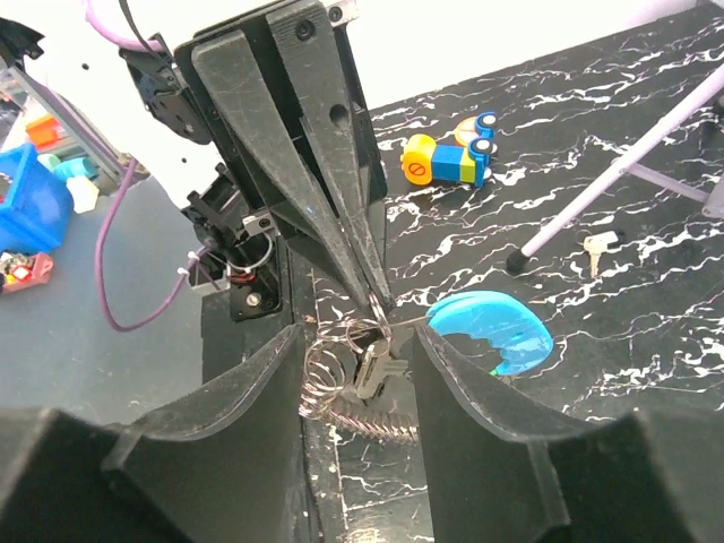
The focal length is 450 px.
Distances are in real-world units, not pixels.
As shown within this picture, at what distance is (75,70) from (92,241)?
0.404 metres

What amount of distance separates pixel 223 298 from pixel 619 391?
0.476m

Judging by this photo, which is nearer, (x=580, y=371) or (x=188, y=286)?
(x=580, y=371)

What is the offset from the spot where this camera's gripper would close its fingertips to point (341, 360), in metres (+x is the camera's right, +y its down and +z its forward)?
(-0.007, 0.014, 0.029)

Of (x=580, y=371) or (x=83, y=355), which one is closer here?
(x=580, y=371)

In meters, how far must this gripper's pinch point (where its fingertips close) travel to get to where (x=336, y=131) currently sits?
0.081

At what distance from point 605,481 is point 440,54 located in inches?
32.04

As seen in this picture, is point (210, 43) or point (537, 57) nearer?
point (210, 43)

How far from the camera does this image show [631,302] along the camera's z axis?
46.5 centimetres

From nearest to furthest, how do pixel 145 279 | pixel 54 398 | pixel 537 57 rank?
pixel 54 398 → pixel 145 279 → pixel 537 57

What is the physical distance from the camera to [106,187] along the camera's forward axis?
80.3 cm

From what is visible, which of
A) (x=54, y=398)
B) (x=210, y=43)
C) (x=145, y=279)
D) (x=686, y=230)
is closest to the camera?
(x=210, y=43)

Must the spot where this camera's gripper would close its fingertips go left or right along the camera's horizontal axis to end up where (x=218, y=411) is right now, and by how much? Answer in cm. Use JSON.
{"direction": "left", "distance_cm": 2.3}

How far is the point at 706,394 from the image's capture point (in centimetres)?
40.2

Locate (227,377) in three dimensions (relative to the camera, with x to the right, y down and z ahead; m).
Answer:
(-0.029, 0.022, 0.096)

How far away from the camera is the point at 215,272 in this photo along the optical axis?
1.941 ft

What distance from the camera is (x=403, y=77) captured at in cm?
76.4

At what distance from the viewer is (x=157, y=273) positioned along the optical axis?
25.76 inches

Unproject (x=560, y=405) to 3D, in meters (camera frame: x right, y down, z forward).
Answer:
(0.191, 0.125, 0.426)

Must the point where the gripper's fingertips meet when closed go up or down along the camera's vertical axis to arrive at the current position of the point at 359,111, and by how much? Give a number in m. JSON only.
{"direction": "up", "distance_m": 0.096}

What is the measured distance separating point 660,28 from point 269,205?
787 millimetres

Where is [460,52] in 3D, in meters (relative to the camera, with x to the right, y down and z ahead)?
(0.167, -0.378, 0.746)

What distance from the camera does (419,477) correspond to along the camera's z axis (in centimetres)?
41.8

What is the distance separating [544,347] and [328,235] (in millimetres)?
115

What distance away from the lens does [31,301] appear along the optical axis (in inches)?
27.05

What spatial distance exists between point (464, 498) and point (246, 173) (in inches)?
6.98

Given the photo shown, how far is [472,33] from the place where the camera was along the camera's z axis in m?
0.723
